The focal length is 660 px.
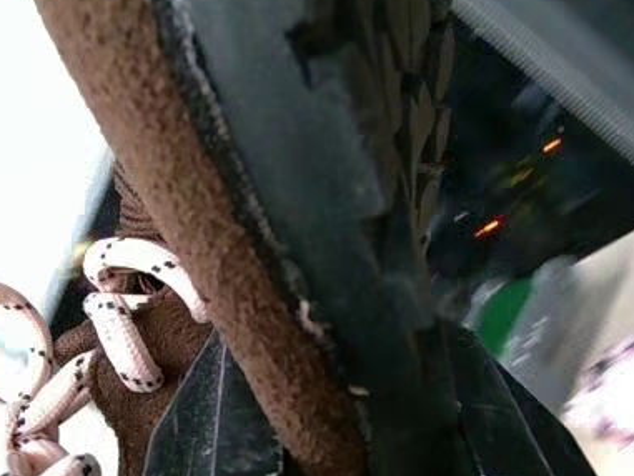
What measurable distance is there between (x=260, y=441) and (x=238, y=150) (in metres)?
0.030

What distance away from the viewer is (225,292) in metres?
0.072

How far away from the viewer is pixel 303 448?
68 millimetres

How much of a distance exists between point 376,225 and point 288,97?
1.6 centimetres

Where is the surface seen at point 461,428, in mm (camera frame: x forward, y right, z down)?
(73, 16, 21)

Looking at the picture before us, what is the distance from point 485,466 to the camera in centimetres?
6.9

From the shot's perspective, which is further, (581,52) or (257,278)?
(581,52)

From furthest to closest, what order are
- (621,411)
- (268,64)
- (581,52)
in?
(581,52) > (621,411) > (268,64)

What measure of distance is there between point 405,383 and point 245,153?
0.030 metres

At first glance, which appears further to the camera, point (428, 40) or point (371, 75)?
point (428, 40)

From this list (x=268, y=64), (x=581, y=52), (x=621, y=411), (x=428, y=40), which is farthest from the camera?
(x=581, y=52)

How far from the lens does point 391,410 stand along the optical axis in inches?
2.79

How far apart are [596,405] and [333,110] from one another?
1.485 ft

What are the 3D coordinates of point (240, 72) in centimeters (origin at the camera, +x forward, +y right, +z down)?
(6.2, -0.7, -1.5)

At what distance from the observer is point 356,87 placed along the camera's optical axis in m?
0.064

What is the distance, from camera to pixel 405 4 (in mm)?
97

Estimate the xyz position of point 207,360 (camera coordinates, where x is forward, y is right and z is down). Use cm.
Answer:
(8.7, -1.5, 1.6)

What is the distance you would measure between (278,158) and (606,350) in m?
0.552

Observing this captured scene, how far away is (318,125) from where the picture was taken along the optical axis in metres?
0.064

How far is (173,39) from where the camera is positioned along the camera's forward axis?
61mm

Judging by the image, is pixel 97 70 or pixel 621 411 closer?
pixel 97 70

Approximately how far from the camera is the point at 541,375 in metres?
0.605
